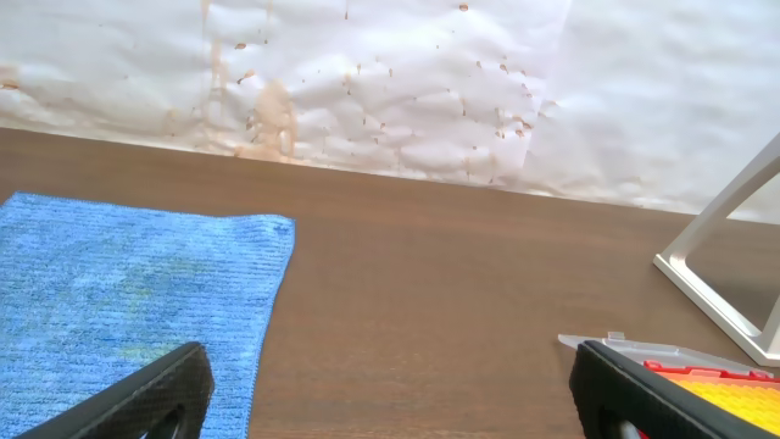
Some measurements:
For the fingers to line up with the tip box @ <700, 381>, the hand should shift twenty-one centimetres to the right.
In the eye-in-hand camera, the up/down gap between the gripper's aim and the tip box @ <700, 381> is fourteen centimetres down.
The distance separating the cloth @ <122, 304> from the fingertips is thirty centimetres.
